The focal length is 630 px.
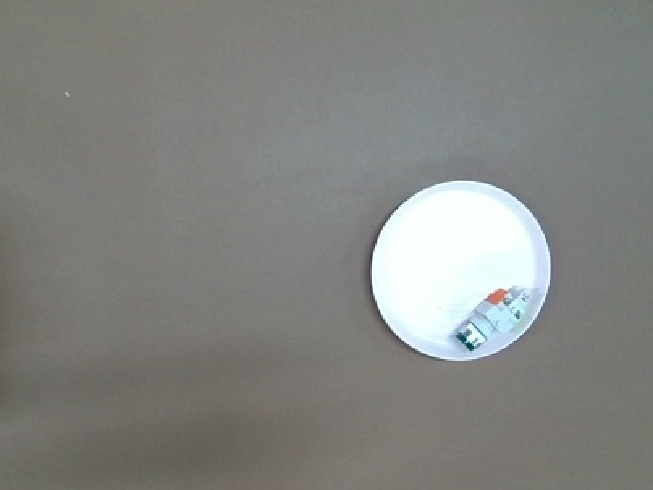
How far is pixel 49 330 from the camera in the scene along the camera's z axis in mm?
642

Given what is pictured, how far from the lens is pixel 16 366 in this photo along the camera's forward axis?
64.0cm

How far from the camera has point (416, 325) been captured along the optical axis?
66.5cm

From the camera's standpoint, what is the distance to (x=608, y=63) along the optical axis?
678 mm

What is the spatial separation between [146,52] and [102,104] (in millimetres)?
69

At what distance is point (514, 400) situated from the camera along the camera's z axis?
678mm

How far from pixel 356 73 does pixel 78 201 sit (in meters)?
0.316

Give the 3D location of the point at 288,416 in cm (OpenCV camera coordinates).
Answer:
(-4.1, 18.5, 66.1)

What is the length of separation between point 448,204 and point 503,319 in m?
0.130

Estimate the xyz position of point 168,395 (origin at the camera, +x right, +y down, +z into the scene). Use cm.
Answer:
(-16.9, 16.2, 65.2)

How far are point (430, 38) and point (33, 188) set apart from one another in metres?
0.438

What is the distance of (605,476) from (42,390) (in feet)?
2.041

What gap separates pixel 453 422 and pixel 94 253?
42.5 cm

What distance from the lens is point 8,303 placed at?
0.638m

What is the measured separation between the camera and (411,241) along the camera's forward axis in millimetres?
663

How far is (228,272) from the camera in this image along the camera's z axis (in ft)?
2.146

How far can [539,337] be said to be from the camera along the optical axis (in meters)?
0.678

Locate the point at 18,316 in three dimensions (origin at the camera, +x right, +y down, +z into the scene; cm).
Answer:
(-32.7, 7.5, 63.9)
